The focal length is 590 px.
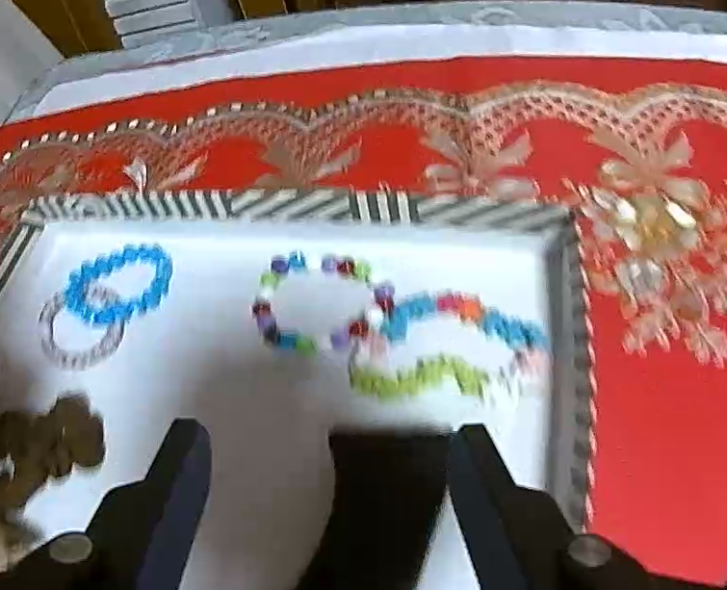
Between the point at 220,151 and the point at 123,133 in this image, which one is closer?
the point at 220,151

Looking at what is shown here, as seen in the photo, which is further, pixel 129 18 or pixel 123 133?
pixel 129 18

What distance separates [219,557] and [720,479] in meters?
0.220

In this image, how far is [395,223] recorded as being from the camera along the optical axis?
299 millimetres

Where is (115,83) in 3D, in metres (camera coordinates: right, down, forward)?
(-0.228, -0.196, 0.486)

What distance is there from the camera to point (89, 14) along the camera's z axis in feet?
3.202

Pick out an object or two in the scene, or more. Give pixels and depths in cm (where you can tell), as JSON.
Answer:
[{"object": "black box", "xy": [370, 551], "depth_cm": 19.8}, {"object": "blue bead bracelet", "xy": [119, 286]}]

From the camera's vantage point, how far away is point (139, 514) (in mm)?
87

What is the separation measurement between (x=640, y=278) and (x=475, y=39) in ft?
0.804

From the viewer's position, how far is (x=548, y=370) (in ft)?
0.841

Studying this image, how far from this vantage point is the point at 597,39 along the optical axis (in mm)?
408

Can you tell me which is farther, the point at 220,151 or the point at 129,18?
the point at 129,18

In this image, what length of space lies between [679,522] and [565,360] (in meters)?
0.088

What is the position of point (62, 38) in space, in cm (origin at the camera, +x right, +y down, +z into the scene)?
(-58.4, -50.4, 96.9)

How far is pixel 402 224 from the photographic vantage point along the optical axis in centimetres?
30.0

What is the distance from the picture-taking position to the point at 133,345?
302 millimetres

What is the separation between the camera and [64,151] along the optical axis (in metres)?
0.433

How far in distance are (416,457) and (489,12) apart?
1.288ft
